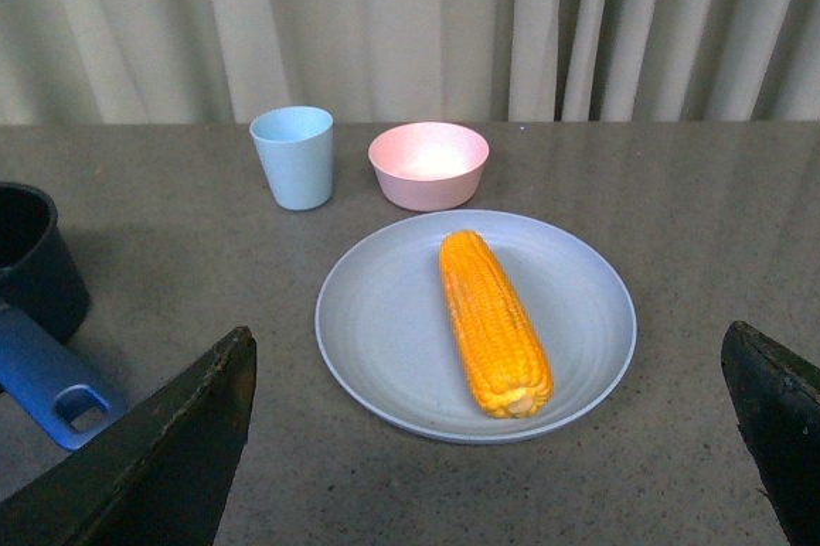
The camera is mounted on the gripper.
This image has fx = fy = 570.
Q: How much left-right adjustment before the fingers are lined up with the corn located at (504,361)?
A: 29 mm right
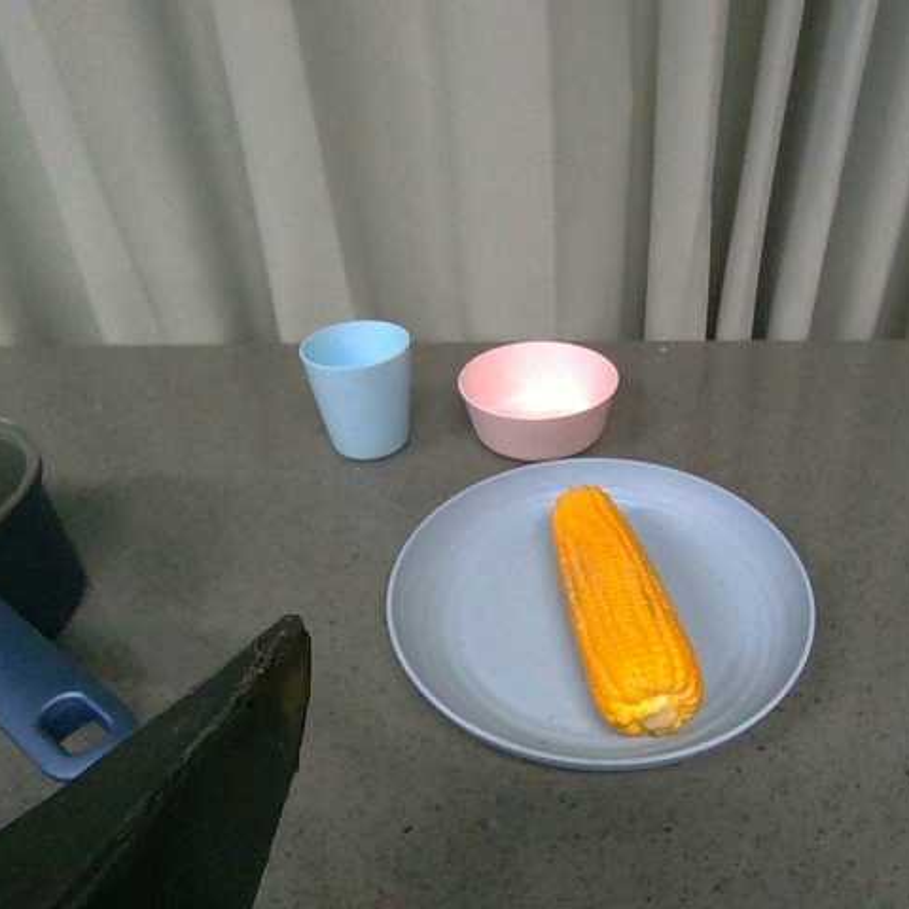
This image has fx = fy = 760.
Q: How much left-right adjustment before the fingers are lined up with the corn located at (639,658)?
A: 27 mm right
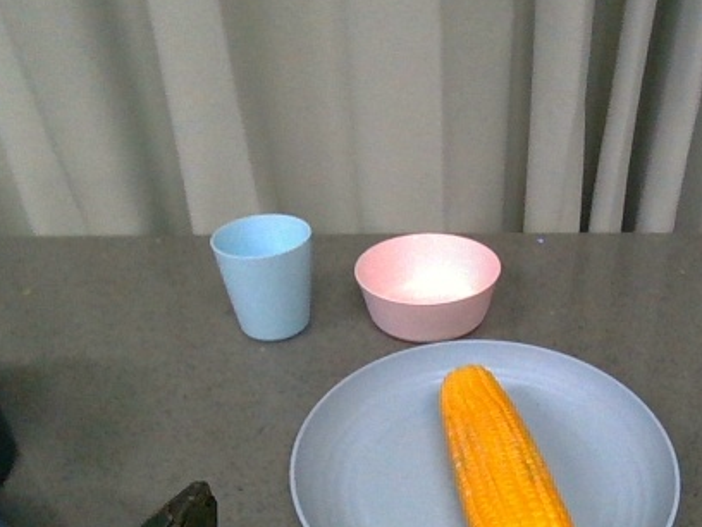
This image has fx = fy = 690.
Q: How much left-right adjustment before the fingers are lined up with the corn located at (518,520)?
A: 29 mm right
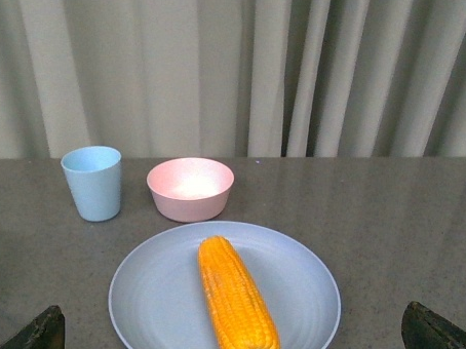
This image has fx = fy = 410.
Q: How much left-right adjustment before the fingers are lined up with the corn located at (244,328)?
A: 29 mm right
